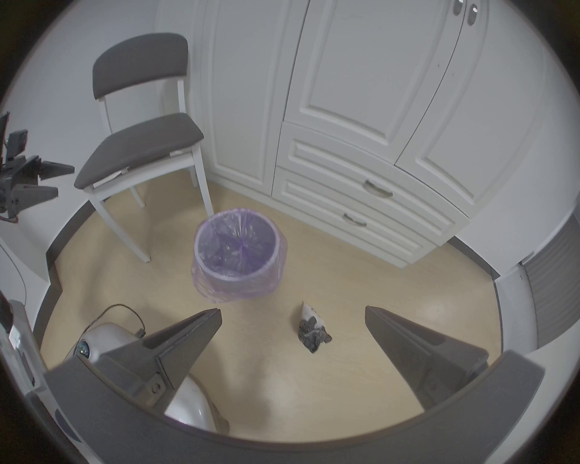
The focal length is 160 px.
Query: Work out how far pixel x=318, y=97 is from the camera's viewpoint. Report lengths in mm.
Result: Around 373 millimeters.
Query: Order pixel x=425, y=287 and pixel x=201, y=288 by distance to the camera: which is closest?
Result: Pixel x=201, y=288.
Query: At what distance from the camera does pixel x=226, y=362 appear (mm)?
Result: Around 395 millimeters.
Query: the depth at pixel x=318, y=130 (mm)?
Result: Around 449 millimeters.
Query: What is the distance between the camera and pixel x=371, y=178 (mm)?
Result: Around 488 millimeters.
